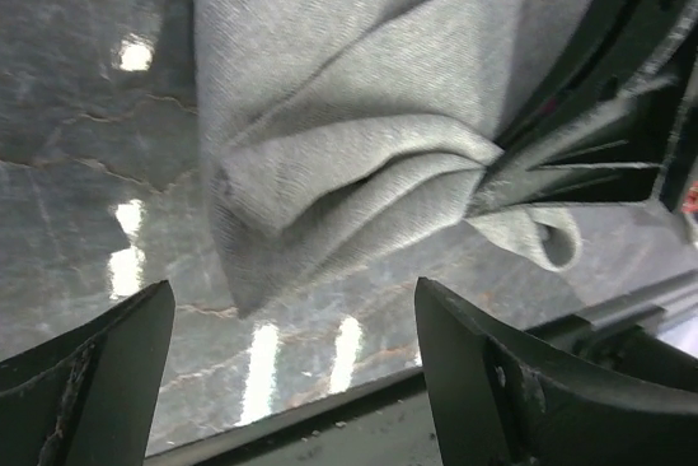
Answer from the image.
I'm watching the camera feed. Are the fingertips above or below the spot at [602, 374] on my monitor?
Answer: In the image, the fingertips are above the spot at [602, 374].
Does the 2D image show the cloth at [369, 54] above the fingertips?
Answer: Yes.
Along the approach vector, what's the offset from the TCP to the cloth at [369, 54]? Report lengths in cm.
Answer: 8.6 cm from the fingertips.
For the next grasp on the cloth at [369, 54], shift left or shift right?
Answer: The answer is right.
